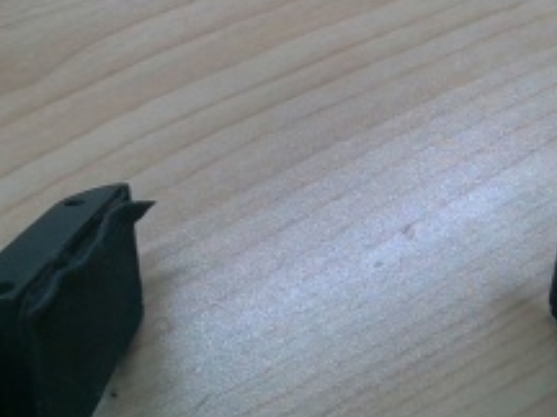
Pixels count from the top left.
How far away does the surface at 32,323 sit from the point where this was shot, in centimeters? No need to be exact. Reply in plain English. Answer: From where the picture was taken, the surface at 32,323 is about 6 centimetres away.
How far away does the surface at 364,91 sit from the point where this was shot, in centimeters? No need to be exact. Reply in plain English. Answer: From where the picture was taken, the surface at 364,91 is about 13 centimetres away.
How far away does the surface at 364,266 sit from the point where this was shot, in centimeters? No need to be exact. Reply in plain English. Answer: From where the picture was taken, the surface at 364,266 is about 11 centimetres away.
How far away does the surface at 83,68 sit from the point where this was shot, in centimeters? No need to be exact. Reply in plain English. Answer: From where the picture was taken, the surface at 83,68 is about 13 centimetres away.
